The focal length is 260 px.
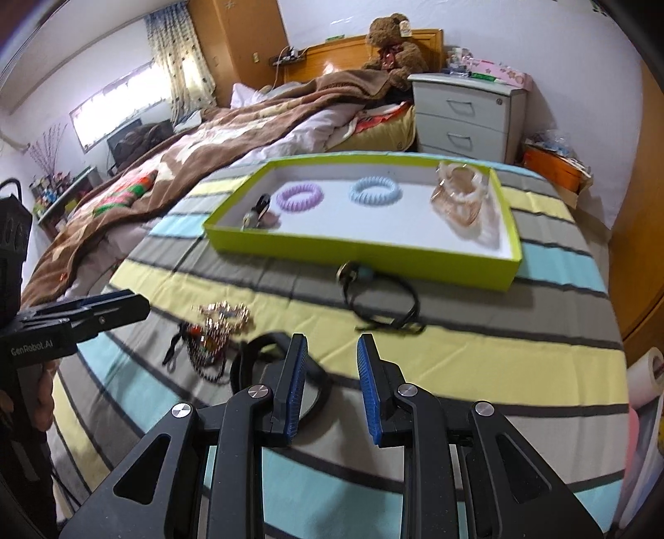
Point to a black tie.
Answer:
(382,303)

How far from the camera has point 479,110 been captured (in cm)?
62.0

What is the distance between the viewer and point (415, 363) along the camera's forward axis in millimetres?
141

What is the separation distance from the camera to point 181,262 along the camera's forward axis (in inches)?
9.94

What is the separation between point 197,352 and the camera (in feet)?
0.551

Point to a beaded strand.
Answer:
[208,357]

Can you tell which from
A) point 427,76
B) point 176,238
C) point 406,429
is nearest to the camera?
point 406,429

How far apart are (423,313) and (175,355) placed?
0.191m

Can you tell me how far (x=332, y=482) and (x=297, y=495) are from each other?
0.021 metres

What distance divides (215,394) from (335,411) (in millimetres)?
82

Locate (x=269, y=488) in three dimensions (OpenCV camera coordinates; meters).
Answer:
(-0.033, 0.116, 0.103)

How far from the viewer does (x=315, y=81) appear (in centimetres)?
102.0

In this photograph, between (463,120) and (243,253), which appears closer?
(243,253)

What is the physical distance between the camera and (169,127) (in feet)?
5.893

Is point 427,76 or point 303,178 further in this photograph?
point 427,76

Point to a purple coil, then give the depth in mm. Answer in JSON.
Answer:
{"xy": [300, 198], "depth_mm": 285}

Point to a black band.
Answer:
(249,362)

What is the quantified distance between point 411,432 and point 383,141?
979 mm

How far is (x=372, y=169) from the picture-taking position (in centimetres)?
27.9

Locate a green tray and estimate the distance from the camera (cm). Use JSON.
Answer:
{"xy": [357, 249], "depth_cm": 17.7}

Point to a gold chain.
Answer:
[226, 317]

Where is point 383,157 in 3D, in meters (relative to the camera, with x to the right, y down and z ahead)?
(0.061, -0.138, 0.265)

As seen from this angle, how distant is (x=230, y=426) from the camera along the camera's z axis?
2.37 inches
